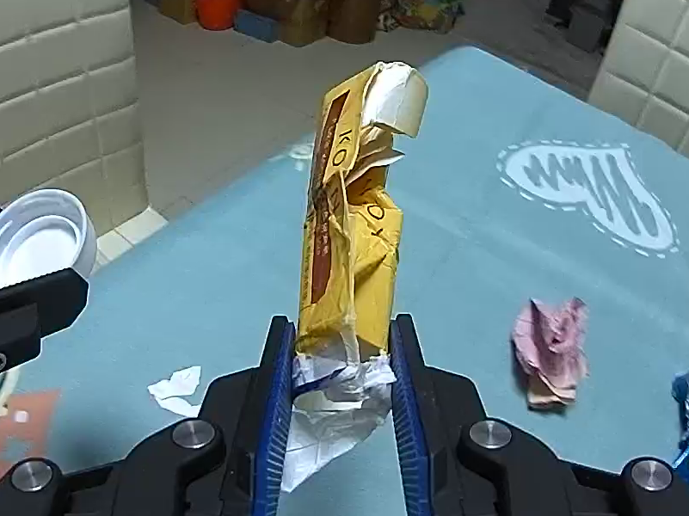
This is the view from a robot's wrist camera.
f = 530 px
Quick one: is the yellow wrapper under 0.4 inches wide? no
